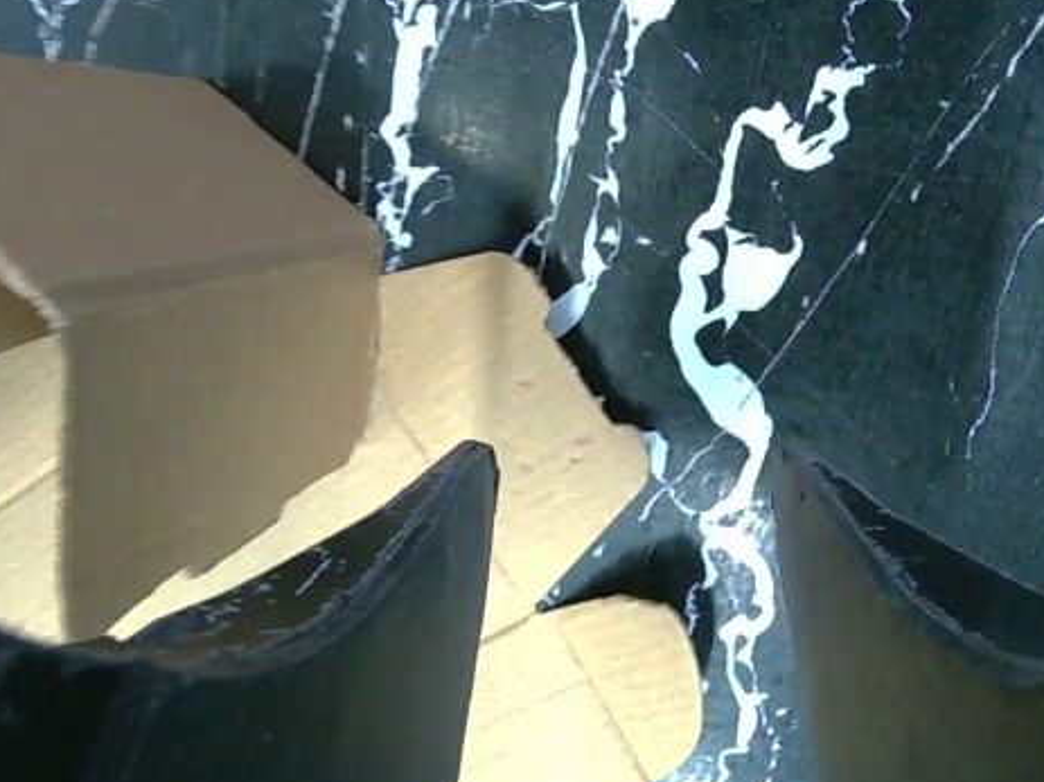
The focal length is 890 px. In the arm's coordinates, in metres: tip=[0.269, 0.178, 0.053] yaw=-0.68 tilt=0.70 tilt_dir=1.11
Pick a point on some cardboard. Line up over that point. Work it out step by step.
Cardboard: at (149, 296)
Spot straight below the gripper: (675, 409)
Error right in the picture ≈ -0.061 m
Error up in the picture ≈ 0.033 m
Picture right, in the arm's axes = (cos(yaw), sin(yaw)) = (cos(-0.68), sin(-0.68)) = (0.778, -0.629)
Picture up, in the arm's axes = (-sin(yaw), cos(yaw)) = (0.629, 0.778)
Move = error right × picture right + error up × picture up = -0.061 × (0.778, -0.629) + 0.033 × (0.629, 0.778) = (-0.027, 0.064) m
Target = tip + move = (0.269, 0.178) + (-0.027, 0.064) = (0.242, 0.242) m
Distance to move = √((-0.027)² + 0.064²) = 0.069 m
Lined up already (within 0.02 m)? 0.069 ≥ 0.02, so no
